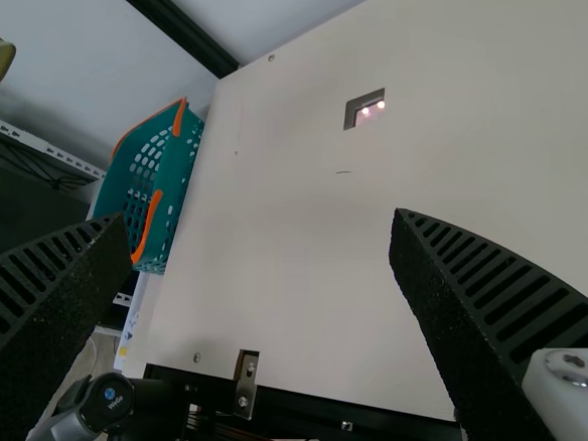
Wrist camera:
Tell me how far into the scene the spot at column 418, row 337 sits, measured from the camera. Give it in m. 0.394 meters
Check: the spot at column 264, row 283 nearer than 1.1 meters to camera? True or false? true
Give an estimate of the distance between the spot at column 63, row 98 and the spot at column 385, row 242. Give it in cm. 108.0 centimeters
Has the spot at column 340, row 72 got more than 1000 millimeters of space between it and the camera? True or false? false
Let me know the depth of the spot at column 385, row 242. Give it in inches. 18.2 inches
